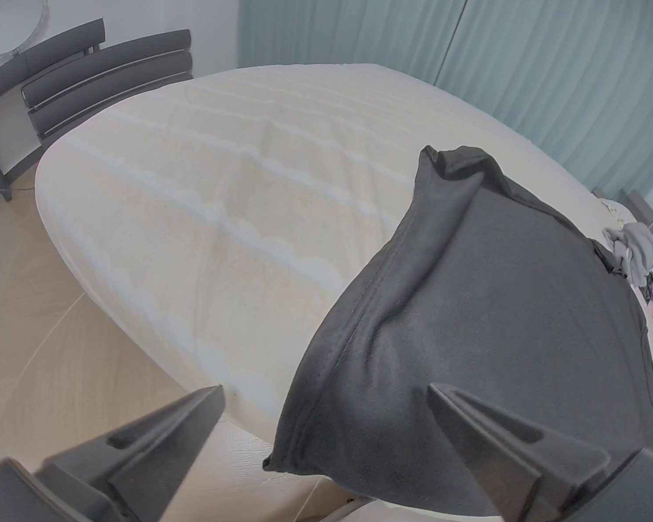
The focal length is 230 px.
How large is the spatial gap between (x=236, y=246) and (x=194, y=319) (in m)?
0.051

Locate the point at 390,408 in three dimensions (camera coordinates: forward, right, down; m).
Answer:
(0.094, 0.031, 0.070)

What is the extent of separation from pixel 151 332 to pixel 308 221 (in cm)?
12.5

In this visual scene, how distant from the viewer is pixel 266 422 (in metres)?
0.096

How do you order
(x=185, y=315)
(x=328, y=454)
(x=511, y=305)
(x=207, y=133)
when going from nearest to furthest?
1. (x=328, y=454)
2. (x=185, y=315)
3. (x=511, y=305)
4. (x=207, y=133)

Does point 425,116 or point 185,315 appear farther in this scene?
point 425,116

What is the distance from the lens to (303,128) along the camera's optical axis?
25.3cm

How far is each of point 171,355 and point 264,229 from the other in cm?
9.8

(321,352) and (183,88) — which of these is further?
(183,88)

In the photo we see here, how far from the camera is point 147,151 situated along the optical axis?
0.184 m

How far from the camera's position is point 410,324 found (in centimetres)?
12.3

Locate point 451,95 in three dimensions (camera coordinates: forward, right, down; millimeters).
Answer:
(887, 594, -807)

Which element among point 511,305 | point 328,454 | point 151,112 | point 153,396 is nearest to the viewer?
point 328,454

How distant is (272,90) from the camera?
343mm

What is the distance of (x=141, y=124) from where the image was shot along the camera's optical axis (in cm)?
22.1

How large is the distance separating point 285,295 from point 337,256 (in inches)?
1.72

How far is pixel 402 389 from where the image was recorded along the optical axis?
99 mm

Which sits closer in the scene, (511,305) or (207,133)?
(511,305)

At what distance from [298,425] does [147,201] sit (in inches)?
7.23

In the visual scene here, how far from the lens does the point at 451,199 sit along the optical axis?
7.43 inches

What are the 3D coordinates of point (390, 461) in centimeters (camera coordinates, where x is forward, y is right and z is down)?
(8.1, 3.0, 9.3)

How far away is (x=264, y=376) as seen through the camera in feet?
0.335

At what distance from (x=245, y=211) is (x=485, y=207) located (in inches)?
9.84
